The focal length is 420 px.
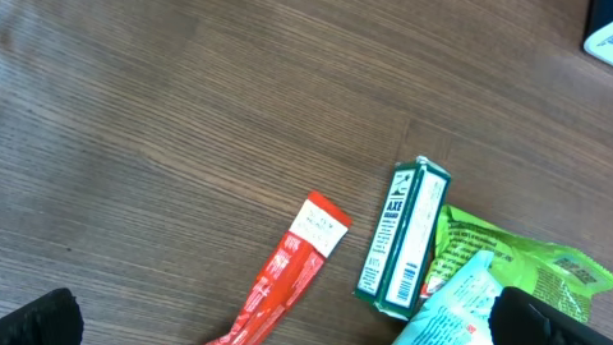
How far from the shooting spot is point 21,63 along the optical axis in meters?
0.231

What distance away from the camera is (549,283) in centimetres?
28.6

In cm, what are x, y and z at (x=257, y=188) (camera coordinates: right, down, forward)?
(-3.2, 1.0, 26.7)

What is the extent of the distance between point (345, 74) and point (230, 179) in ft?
0.361

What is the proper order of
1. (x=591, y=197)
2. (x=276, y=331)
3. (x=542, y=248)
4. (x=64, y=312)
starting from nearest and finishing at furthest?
(x=64, y=312)
(x=276, y=331)
(x=542, y=248)
(x=591, y=197)

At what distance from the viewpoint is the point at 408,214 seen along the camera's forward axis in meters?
0.260

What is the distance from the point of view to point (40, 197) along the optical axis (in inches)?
8.97

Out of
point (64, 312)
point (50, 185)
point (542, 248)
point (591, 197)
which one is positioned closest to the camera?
point (64, 312)

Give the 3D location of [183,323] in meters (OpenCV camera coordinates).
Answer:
(-0.074, 0.090, 0.245)

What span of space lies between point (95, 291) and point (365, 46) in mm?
239

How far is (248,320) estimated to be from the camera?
0.786 ft

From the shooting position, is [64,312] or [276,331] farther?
[276,331]

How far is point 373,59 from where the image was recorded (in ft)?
0.990

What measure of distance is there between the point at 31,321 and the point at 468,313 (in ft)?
0.783

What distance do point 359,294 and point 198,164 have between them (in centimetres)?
13.2

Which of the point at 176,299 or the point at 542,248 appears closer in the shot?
the point at 176,299

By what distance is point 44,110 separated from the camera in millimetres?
232

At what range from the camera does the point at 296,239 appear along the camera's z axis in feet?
0.860

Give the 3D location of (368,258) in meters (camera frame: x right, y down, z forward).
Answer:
(0.040, 0.056, 0.274)

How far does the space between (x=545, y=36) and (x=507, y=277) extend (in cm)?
21.2

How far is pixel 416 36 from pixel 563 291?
0.208 m

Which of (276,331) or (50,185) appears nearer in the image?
(50,185)

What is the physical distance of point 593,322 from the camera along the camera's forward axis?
13.41 inches
